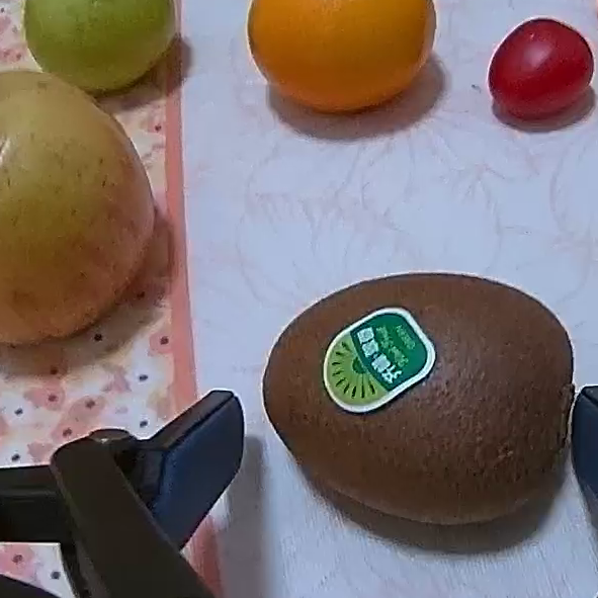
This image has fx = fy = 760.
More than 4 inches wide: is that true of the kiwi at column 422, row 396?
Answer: no
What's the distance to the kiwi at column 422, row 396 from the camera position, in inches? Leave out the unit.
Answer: 5.1
